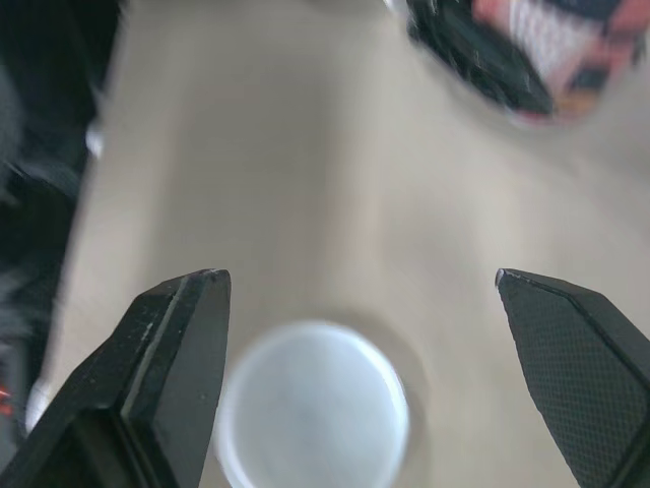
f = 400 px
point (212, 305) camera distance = 8.5 centimeters
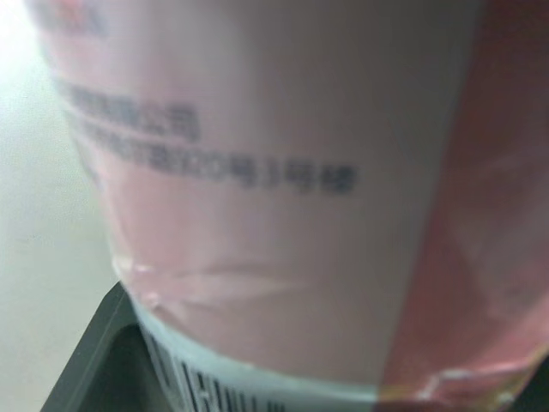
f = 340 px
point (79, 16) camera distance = 8.7 centimeters
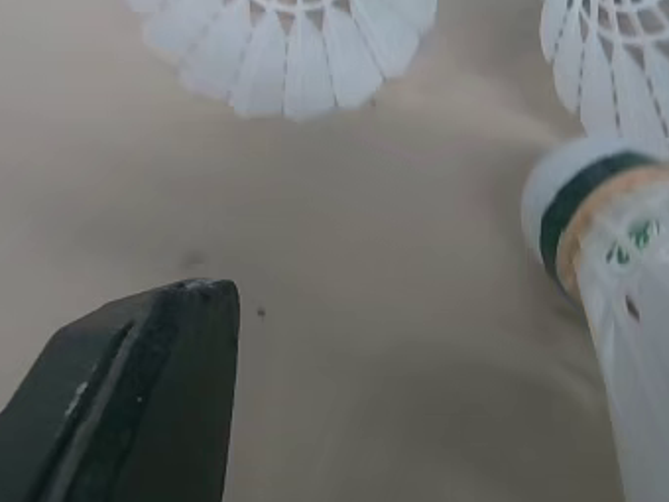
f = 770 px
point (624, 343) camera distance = 9.5 centimeters
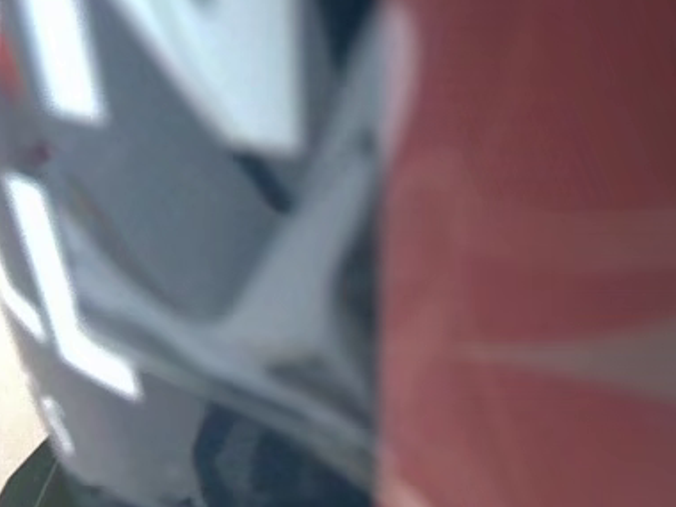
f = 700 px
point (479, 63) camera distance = 3.8 centimeters
